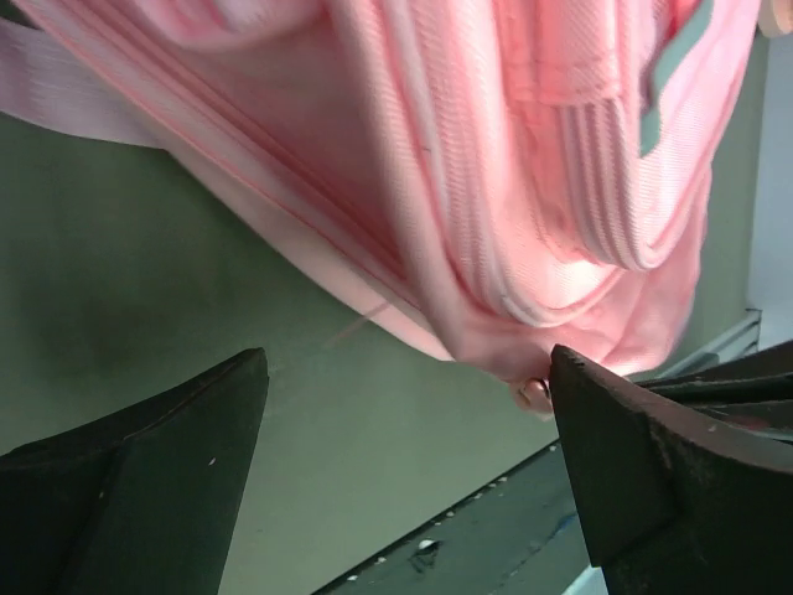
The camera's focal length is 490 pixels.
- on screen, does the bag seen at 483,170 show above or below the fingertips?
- above
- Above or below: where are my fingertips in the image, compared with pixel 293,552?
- above
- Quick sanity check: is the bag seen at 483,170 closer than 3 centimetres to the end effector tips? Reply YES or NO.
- NO
